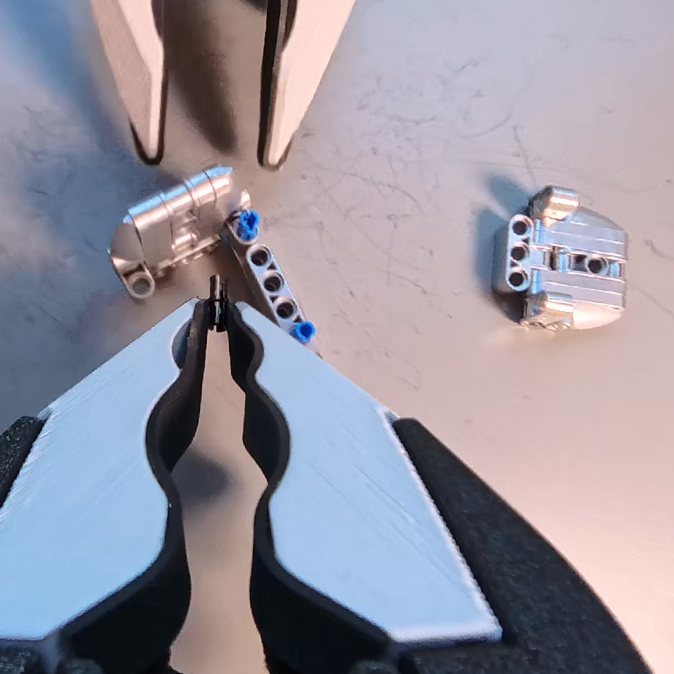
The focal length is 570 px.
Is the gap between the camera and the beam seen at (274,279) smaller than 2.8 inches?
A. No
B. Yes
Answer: A.
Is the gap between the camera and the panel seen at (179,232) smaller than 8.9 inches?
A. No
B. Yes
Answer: B.
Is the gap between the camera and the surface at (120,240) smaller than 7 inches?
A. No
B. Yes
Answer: B.
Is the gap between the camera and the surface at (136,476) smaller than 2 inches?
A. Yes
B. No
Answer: B.
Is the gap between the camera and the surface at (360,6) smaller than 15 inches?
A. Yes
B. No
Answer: A.
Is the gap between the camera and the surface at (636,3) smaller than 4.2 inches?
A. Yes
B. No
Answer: B.
